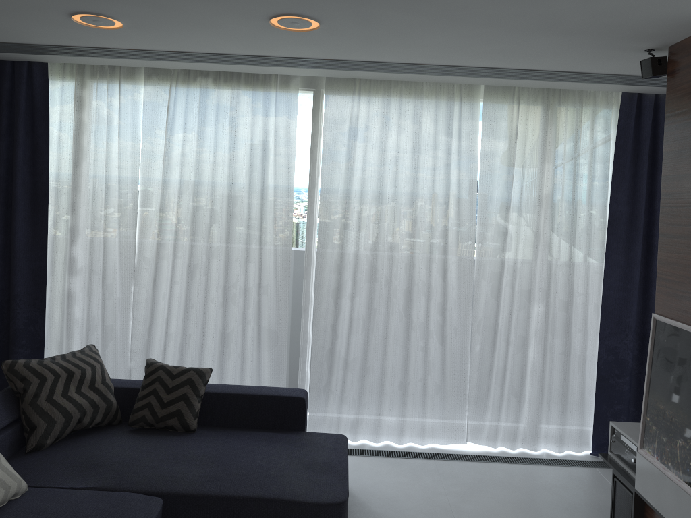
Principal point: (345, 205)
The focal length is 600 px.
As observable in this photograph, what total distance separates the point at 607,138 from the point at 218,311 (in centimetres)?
301

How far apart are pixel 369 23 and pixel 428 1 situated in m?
0.42

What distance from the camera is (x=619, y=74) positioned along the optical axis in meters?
3.63

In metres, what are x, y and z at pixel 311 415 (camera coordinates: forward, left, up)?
(4.20, 0.24, -1.47)

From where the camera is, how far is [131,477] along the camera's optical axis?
2840 millimetres

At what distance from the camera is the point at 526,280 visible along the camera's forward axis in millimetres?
4198

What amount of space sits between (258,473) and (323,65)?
93.6 inches

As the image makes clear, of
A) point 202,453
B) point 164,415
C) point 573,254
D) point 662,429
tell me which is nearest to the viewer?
point 662,429

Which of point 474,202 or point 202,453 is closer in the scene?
point 202,453

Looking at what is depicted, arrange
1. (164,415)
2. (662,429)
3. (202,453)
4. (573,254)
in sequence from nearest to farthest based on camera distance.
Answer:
(662,429)
(202,453)
(164,415)
(573,254)

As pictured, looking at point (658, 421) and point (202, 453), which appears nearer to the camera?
point (658, 421)

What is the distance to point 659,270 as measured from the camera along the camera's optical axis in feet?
9.79

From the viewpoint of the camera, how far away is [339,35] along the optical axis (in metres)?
3.11

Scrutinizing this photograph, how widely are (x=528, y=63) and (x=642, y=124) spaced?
1224 millimetres

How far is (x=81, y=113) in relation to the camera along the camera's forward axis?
4.21 meters

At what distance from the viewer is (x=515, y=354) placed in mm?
4227

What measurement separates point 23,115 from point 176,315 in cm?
176

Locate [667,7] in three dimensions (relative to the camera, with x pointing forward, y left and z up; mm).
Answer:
(2454, -1324, 819)

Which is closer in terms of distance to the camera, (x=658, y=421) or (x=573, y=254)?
(x=658, y=421)

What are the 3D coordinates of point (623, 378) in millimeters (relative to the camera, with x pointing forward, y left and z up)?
(4151, -1934, -1200)

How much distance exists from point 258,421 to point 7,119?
2.71 metres

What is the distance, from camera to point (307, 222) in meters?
4.33

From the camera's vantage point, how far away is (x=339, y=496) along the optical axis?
2822mm
